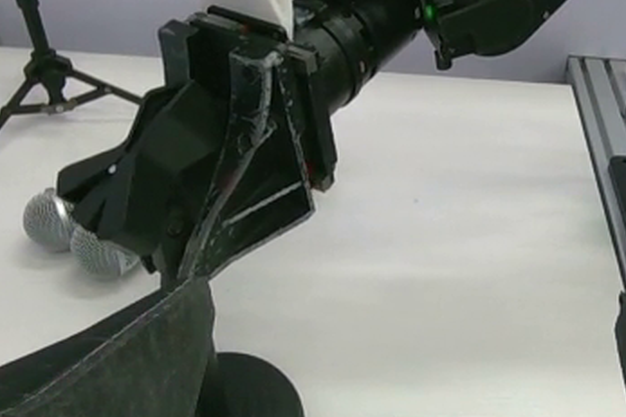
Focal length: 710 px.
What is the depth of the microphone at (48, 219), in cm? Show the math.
Physical span ~ 4.3 cm
Endpoints: (29, 201), (69, 240)
Span in pixels = sqrt((69 - 29)**2 + (240 - 201)**2) = 56 px
Depth = focal length * physical span / span in pixels = 710 * 4.3 / 56 = 54.5 cm
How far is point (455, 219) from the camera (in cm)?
62.0
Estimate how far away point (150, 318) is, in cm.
11.9
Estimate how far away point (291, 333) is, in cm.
51.5
